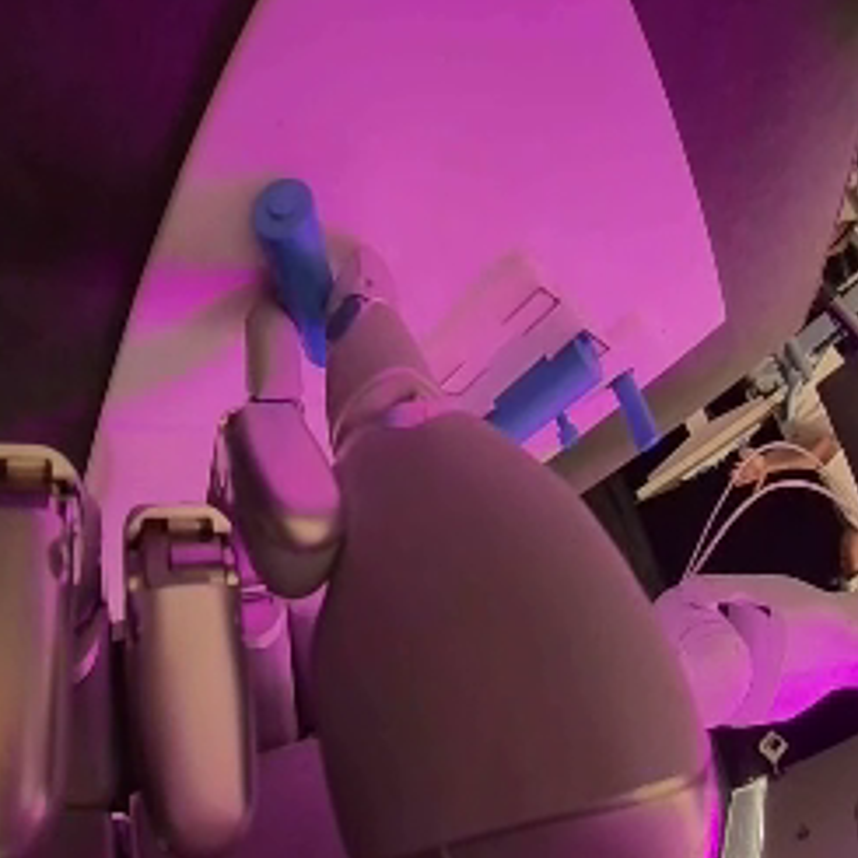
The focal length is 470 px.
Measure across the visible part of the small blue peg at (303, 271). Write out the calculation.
True size: about 1.6 cm
Edge pixels: (266, 281), (331, 264)
Size in pixels = sqrt((331 - 266)^2 + (281 - 264)^2) = 67 px
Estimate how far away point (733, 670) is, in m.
0.299
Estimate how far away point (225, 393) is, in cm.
15.2
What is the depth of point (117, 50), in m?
0.066
